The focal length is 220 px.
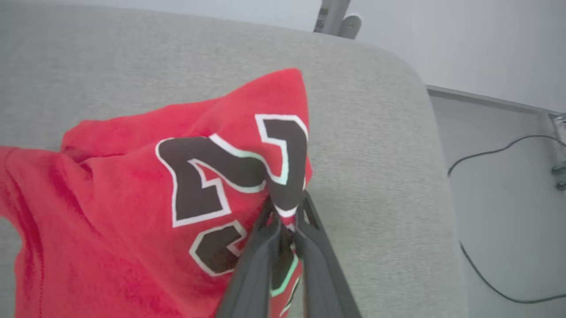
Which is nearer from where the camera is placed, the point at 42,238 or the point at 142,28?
the point at 42,238

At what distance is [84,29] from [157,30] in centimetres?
9.1

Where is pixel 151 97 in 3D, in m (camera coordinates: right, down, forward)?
(-0.138, -0.064, 0.225)

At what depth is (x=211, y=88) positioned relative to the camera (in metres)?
0.23

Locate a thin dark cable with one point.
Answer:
[486,153]

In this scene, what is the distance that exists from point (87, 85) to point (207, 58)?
0.13 metres

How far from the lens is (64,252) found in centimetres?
13.8

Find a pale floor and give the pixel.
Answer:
(499, 212)

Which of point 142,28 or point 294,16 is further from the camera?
point 294,16

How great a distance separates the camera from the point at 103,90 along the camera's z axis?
22.0 centimetres

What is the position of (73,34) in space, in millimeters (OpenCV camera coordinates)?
(-252, -150, 246)

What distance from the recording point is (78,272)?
13.8cm

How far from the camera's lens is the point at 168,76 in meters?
0.24

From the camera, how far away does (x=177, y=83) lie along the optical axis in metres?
0.23

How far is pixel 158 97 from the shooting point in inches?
8.92

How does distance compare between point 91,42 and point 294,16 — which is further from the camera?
point 294,16

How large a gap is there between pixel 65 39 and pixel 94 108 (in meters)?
0.12

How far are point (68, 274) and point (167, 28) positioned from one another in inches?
10.37

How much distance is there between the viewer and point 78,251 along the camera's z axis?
138 mm
